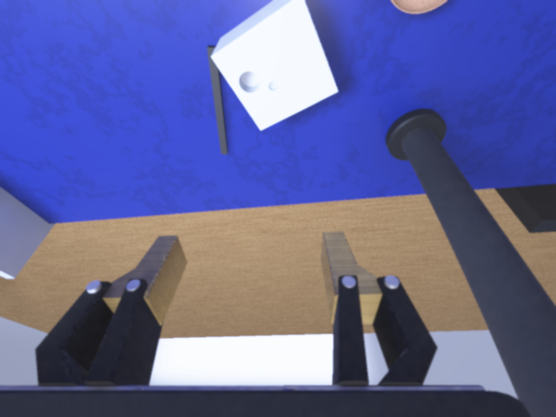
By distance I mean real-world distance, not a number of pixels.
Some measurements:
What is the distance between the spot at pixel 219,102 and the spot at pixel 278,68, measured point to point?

12.8 centimeters

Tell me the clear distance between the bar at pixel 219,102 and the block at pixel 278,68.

1.0 centimeters

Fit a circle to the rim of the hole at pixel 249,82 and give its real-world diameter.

2.5 centimeters

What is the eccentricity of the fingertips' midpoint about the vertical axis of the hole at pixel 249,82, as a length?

3.3 centimeters

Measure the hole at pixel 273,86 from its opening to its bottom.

0.6 centimeters

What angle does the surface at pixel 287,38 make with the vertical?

90°

